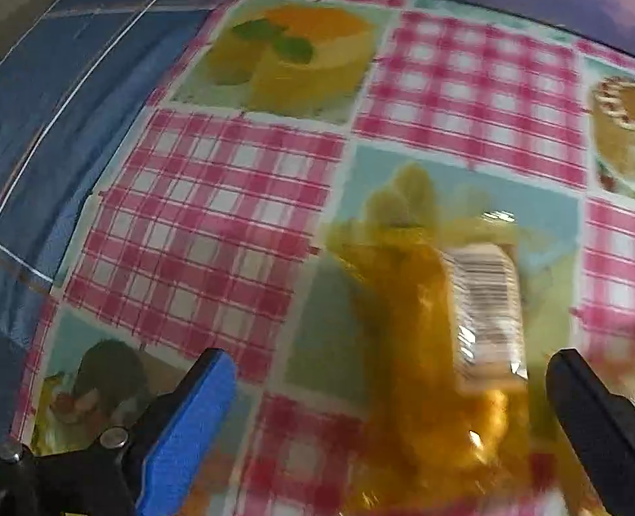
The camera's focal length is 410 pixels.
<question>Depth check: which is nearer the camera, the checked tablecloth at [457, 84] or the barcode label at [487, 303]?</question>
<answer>The barcode label is closer to the camera.</answer>
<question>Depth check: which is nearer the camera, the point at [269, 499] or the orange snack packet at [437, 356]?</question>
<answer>The orange snack packet at [437, 356] is closer to the camera.</answer>
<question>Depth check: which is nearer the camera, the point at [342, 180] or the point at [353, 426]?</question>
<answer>The point at [353, 426] is closer to the camera.</answer>
